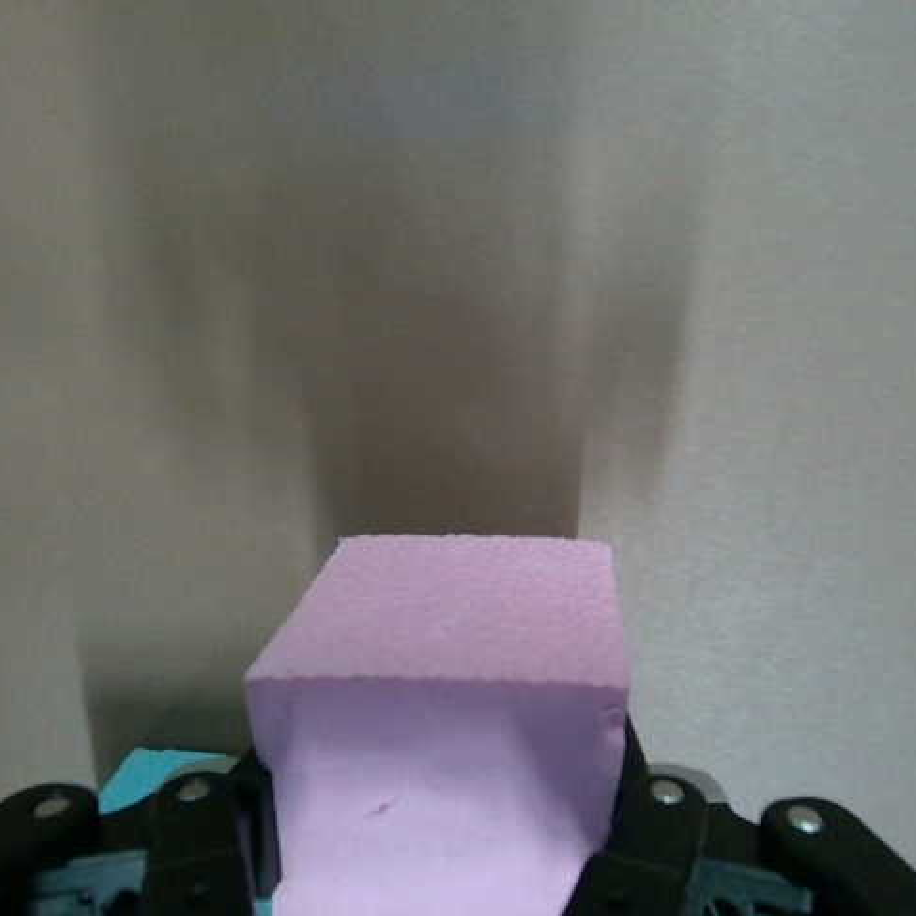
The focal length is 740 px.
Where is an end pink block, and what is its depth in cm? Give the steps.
Pixel: (438, 693)
Edge pixels: (253, 726), (622, 726)
Apparent span = 622 - 253 = 369 px
Physical span: about 6.1 cm
Distance from the camera = focal length * physical span / apparent span = 740 * 6.1 / 369 = 12.2 cm
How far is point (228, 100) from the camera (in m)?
0.176
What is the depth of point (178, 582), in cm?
21.3
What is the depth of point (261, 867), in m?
0.117
